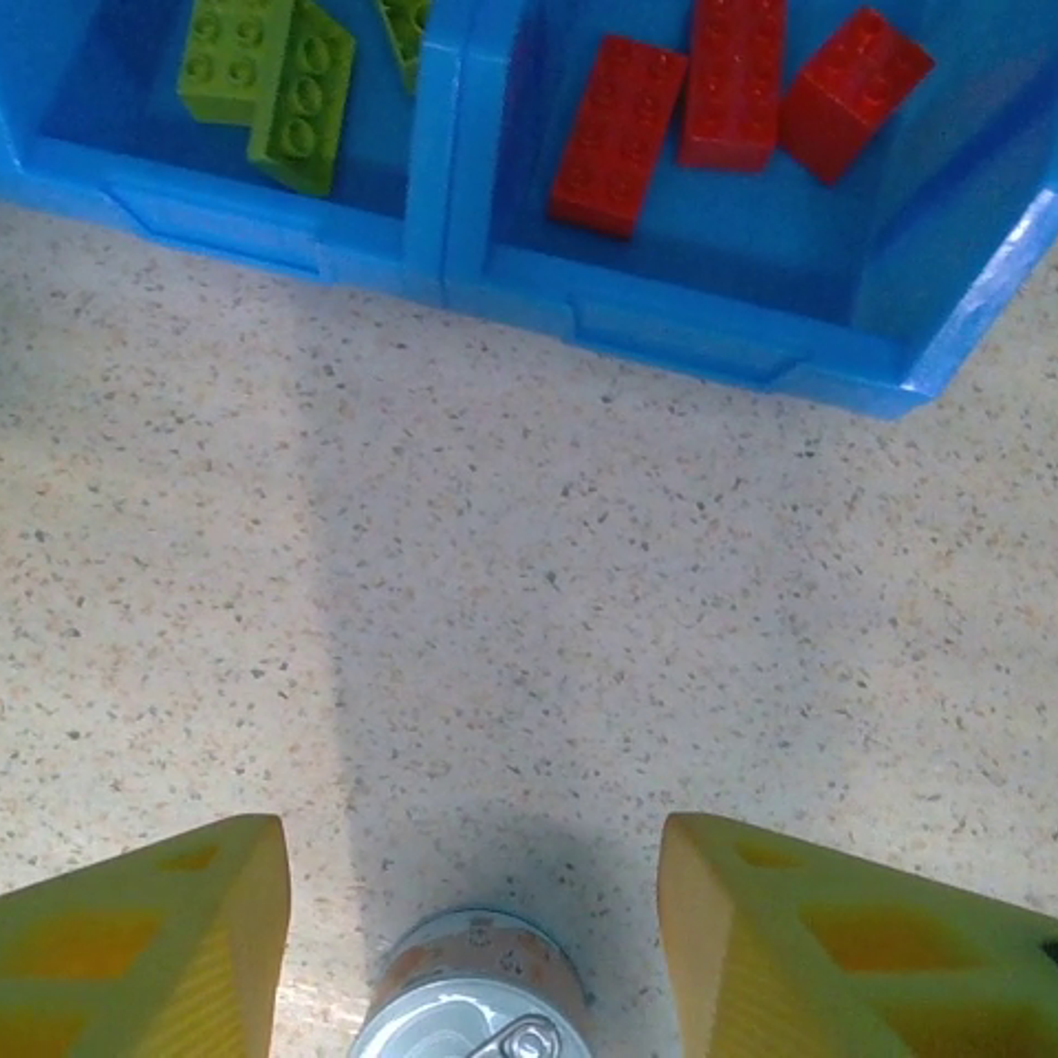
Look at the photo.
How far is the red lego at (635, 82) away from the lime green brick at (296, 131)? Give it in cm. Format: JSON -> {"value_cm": 12.1}
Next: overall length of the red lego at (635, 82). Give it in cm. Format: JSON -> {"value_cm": 6.7}
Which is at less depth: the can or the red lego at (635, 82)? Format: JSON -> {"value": "can"}
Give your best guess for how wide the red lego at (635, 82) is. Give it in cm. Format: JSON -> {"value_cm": 3.0}
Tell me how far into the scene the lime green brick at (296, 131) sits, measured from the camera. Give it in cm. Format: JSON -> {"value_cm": 30.7}
